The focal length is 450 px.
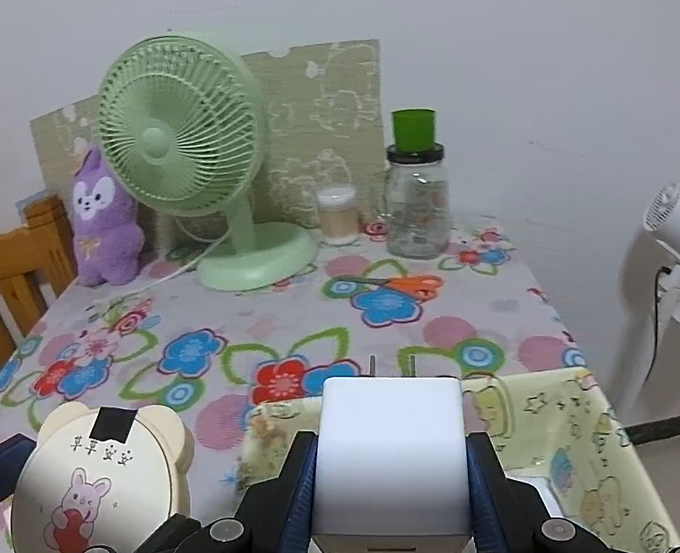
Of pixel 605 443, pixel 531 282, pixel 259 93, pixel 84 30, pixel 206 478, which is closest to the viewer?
pixel 605 443

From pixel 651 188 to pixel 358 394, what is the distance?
77.1 centimetres

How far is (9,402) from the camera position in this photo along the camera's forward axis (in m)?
0.418

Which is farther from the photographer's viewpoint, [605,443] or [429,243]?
[429,243]

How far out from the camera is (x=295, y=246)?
1.971ft

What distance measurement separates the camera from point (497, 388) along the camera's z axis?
0.230 m

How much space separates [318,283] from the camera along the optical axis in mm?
546

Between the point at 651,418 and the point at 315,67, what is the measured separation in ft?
3.842

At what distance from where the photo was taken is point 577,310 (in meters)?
0.764

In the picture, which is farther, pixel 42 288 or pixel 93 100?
pixel 42 288

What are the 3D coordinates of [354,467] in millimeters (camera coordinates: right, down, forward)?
(3, 46, 101)

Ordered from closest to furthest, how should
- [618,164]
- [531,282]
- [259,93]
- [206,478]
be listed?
[206,478] → [259,93] → [531,282] → [618,164]

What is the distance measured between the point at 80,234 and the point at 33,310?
0.296 m

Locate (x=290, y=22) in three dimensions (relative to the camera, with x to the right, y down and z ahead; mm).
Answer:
(-79, -360, 558)

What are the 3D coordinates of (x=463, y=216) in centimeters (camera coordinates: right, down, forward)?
(19.1, -9.7, 67.7)

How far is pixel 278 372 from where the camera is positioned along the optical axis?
410 mm

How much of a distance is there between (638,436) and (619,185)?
2.586ft

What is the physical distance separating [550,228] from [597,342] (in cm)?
29.6

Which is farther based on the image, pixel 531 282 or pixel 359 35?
pixel 359 35

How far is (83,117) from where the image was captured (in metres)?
0.616

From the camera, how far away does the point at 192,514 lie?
280mm

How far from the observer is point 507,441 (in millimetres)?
243

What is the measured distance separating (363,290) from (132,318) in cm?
30.1
